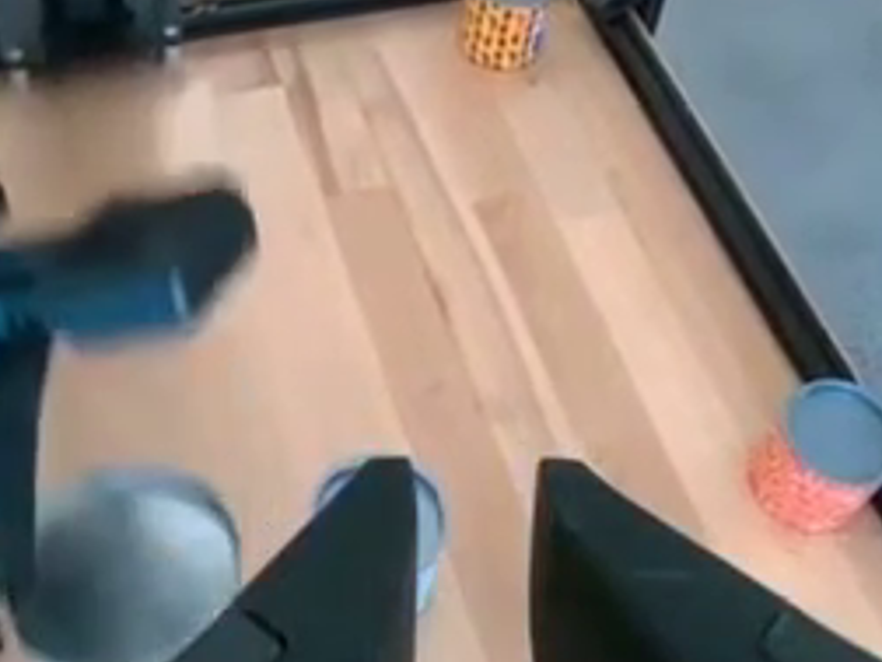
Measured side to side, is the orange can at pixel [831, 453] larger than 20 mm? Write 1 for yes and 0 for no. 1
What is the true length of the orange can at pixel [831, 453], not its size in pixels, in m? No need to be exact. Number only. 0.08
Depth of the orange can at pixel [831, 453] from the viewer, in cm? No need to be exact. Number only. 59
